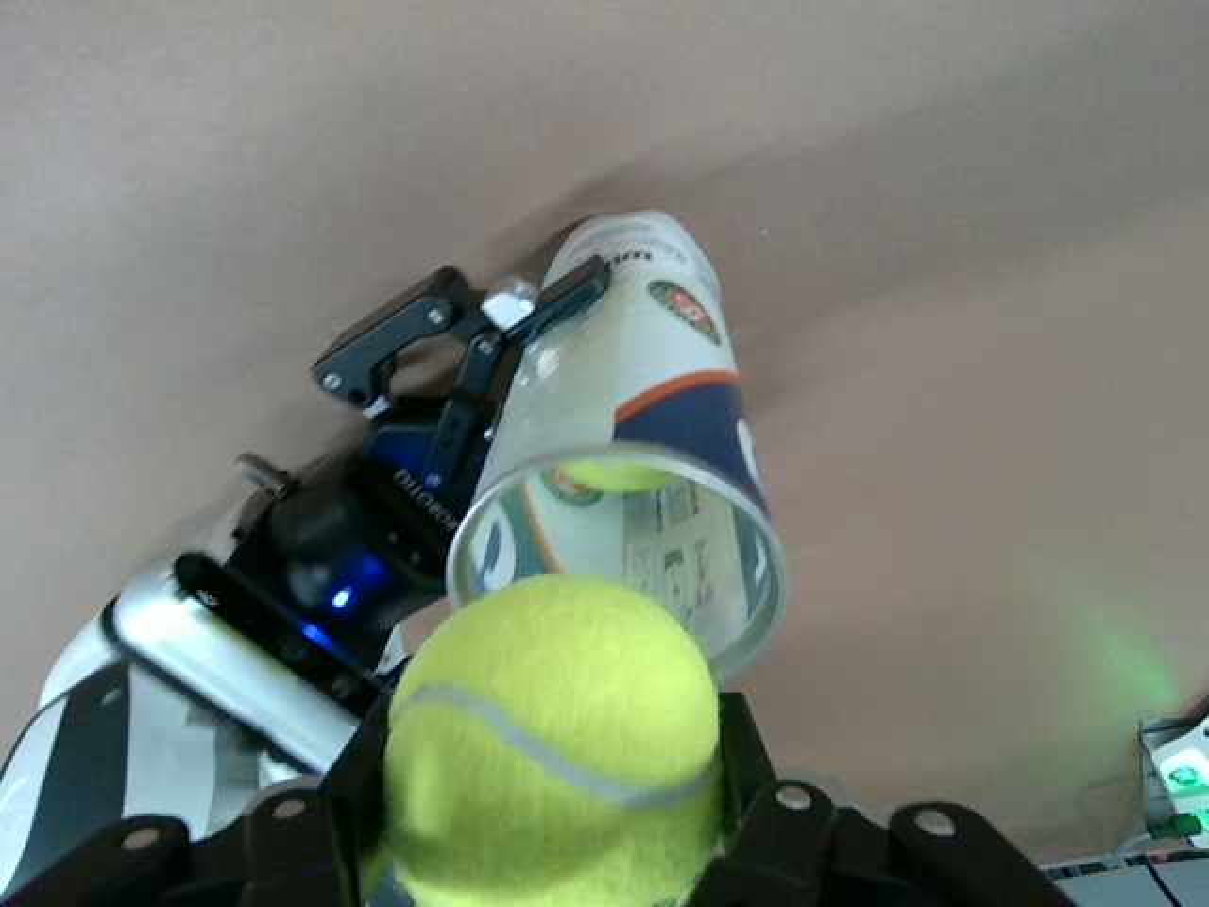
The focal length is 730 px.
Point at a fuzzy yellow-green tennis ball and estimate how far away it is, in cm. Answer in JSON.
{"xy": [552, 770], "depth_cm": 11.8}
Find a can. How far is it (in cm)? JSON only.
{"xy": [631, 386], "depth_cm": 18.2}
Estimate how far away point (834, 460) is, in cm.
39.9
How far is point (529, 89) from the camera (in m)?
0.294
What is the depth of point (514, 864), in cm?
11.5
